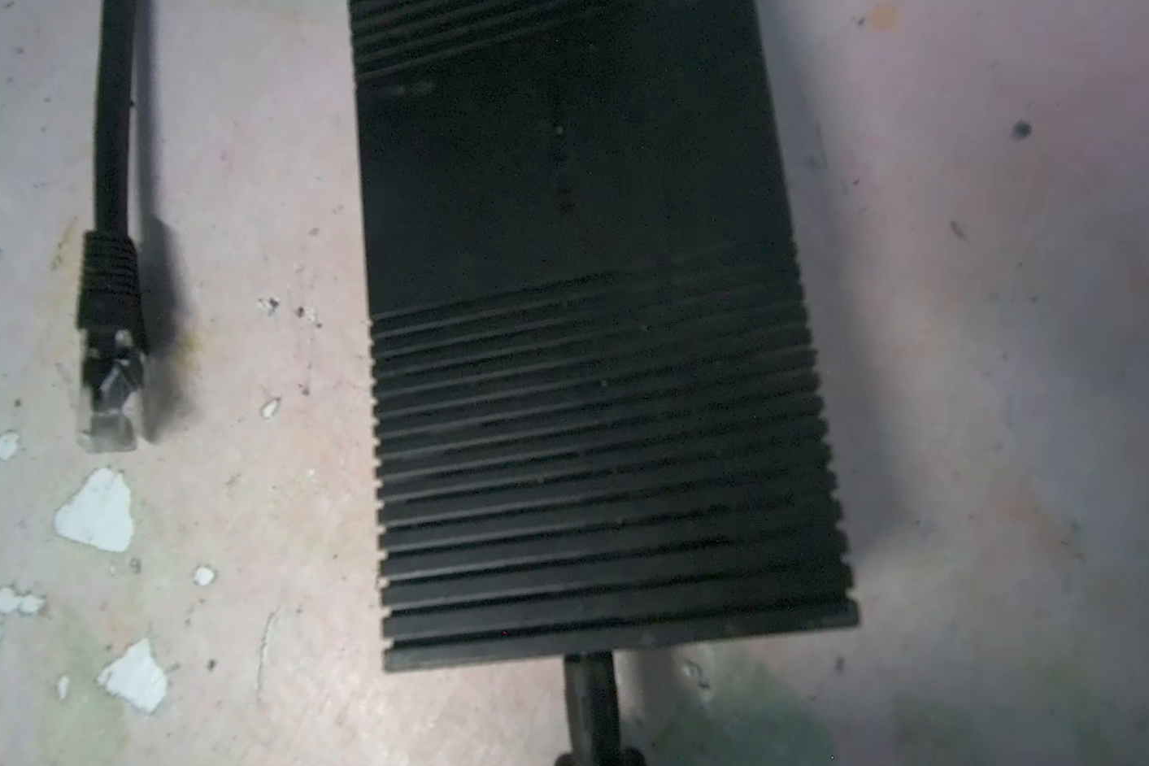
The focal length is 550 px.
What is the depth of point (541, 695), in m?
0.102
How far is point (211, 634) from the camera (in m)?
0.115
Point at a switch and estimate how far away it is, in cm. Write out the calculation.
Location: (585, 291)
Endpoints: (369, 313), (803, 288)
Size in pixels = √((803 - 369)² + (313 - 288)²) = 435 px
Real size ≈ 6.7 cm
Depth = focal length · real size / size in pixels = 550 · 6.7 / 435 = 8.5 cm
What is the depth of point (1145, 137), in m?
0.095
